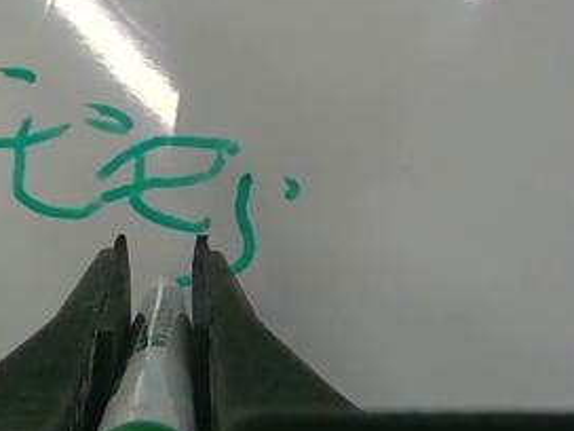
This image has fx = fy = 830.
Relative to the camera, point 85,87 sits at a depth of 18.3 centimetres.
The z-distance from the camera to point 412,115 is 18.2 centimetres.
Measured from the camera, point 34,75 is 18.3 centimetres away.
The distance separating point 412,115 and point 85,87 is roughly 7.3 centimetres.
